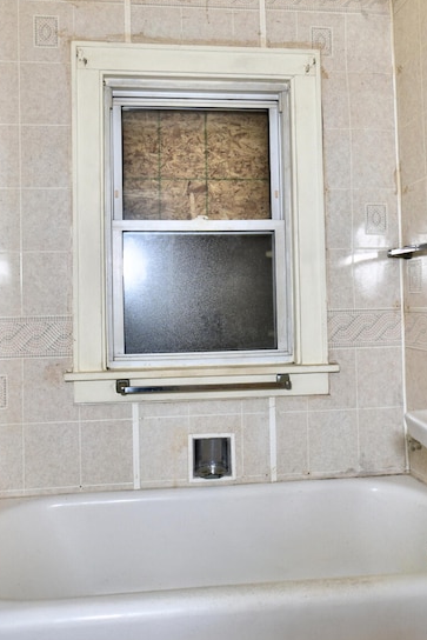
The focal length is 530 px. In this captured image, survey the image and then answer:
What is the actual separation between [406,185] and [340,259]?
1.20 ft

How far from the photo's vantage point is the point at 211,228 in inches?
79.0

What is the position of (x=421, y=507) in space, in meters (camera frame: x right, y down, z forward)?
(0.68, 0.61, 1.83)

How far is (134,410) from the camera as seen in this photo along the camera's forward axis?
6.33ft

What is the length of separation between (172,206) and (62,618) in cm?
137

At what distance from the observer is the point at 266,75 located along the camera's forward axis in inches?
76.0

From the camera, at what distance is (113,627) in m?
1.19

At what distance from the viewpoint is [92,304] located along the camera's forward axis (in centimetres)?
187

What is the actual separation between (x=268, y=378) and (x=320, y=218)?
2.04 feet

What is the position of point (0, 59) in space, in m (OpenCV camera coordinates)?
(-0.75, -0.92, 1.80)

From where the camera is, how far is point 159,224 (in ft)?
6.48

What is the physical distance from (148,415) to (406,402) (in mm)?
974

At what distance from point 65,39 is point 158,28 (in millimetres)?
337

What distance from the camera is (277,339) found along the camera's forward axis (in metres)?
2.11

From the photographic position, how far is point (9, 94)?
5.96 ft

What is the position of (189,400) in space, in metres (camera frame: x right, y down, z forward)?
(-0.09, 0.29, 1.96)

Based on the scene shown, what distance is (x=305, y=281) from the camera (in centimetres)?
199

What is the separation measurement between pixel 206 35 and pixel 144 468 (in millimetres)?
1596
